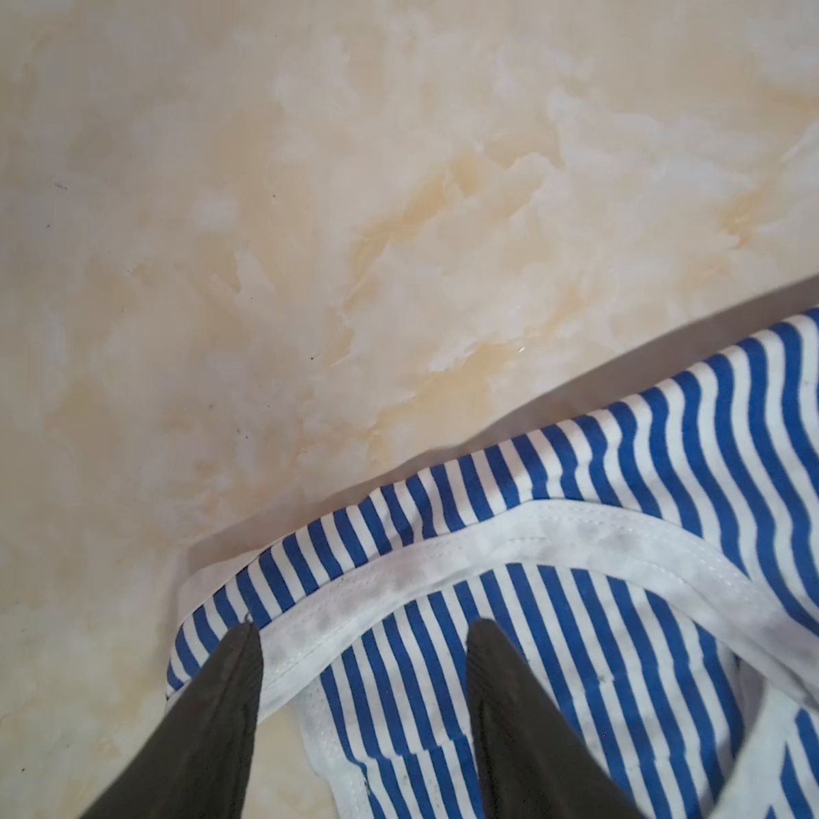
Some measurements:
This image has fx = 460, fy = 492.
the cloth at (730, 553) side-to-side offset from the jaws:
Right: 12 cm
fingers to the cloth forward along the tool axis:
4 cm
